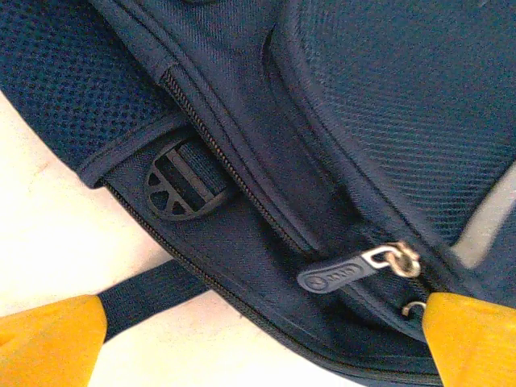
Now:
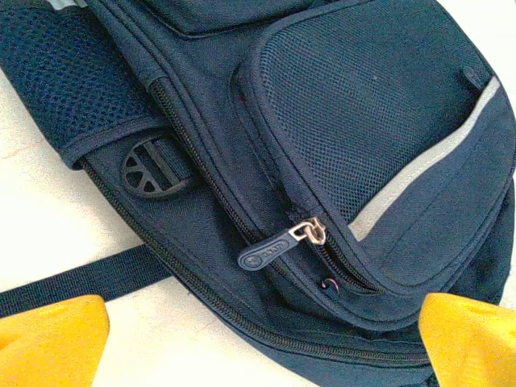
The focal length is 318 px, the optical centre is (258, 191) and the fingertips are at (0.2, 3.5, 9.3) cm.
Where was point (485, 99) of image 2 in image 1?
out of view
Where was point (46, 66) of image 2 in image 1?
[38, 76]
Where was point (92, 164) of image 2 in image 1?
[113, 185]
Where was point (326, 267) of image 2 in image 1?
[414, 292]
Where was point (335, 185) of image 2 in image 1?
[426, 189]
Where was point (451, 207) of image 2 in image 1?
out of view
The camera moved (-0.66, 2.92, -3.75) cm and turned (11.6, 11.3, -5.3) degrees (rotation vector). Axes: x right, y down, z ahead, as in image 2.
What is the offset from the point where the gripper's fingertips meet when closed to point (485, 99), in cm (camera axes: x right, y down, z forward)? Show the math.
In image 1: out of view, so can't triangulate
Depth by eye ≈ 22.5 cm
Right of the camera ≈ 16.3 cm
Down from the camera ≈ -6.6 cm
Offset = (right, down, depth) - fingertips = (16.3, -6.6, 22.5) - (0.2, 3.5, 9.3) = (16.1, -10.1, 13.2) cm
Would closing now pinch that exact spot? no
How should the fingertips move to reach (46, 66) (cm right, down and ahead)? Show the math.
In image 1: (38, 76)
Lens distortion: small
With the camera's turn undone = (38, 76) rotated by (-11.6, -11.3, 5.3) degrees = (-41, 107)
Shift in x = -41 - 46 = -87 px
Pixels from centre = -41 - 258 = -299 px
Depth = (focal length · move right - pixels from centre · move ahead) / shift = (318 · (-0.66) - (-299) · (-3.75)) / (-87) = (-209.88 - 1121.25) / (-87) = -1331.13 / (-87) = 15.3 cm
Right of the camera ≈ -10.4 cm
Down from the camera ≈ -6.1 cm
Offset = (right, down, depth) - fingertips = (-10.4, -6.1, 15.3) - (0.2, 3.5, 9.3) = (-10.6, -9.6, 6.0) cm
Would closing now pinch that exact spot? no
